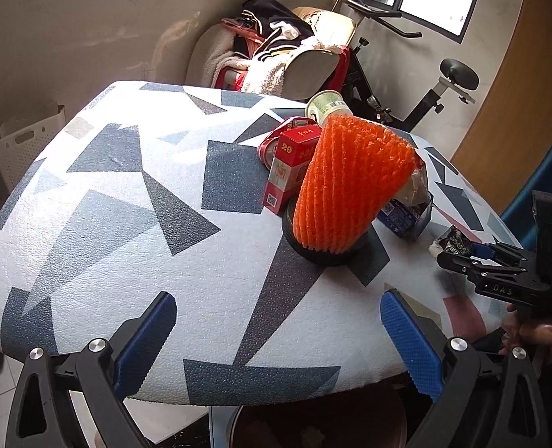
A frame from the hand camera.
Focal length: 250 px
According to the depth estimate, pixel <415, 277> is 258 millimetres from the camera.
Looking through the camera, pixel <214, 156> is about 326 millimetres away.
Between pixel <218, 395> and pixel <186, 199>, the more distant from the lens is pixel <186, 199>.
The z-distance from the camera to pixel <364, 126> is 159 millimetres.
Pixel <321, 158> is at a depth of 173 millimetres.
